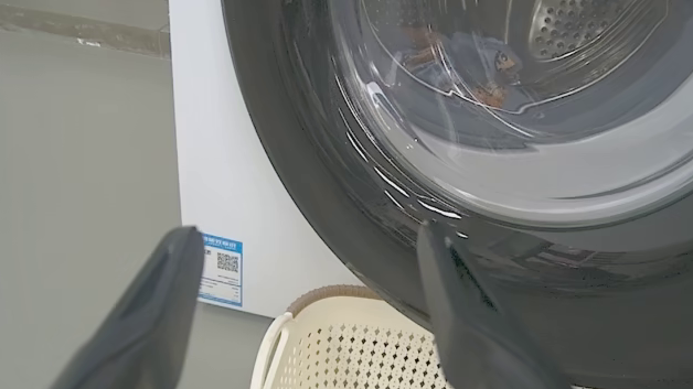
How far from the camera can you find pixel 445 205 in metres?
0.49

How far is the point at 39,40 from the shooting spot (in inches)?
44.64

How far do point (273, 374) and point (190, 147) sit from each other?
9.13 inches

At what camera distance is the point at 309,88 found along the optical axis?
46.0 centimetres

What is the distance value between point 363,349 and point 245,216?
0.621 ft

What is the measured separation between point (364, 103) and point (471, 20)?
0.390 feet

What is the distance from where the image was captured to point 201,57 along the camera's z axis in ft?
1.57

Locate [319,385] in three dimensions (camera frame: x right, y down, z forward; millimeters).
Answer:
(-30, 204, 595)

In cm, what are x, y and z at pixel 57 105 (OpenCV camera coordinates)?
(-54.0, -16.5, 96.7)

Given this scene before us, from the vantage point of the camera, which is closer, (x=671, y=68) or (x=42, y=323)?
(x=671, y=68)

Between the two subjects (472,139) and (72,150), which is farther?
(72,150)

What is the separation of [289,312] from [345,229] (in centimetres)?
10.2

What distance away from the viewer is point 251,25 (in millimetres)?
429

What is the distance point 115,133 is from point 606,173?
0.78m

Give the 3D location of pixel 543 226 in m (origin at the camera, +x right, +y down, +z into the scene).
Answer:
(0.173, 0.028, 0.486)

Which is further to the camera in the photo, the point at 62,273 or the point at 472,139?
the point at 62,273

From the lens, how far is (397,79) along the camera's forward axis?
488 mm

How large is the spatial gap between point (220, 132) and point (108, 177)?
0.41 m

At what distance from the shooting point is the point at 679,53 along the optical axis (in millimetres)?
436

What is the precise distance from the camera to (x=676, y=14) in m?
0.42

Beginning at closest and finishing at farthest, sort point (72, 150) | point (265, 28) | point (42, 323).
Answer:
point (265, 28)
point (42, 323)
point (72, 150)

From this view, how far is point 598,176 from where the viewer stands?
48.6cm

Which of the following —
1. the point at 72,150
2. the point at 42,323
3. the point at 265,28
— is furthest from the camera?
the point at 72,150
